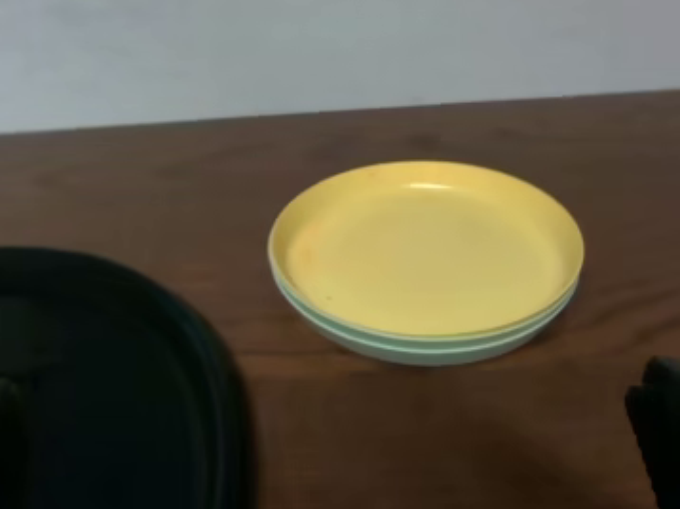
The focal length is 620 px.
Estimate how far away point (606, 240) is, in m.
0.407
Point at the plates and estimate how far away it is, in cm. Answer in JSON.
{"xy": [424, 242], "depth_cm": 40.4}
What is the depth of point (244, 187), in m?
0.497
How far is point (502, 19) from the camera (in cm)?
57.5
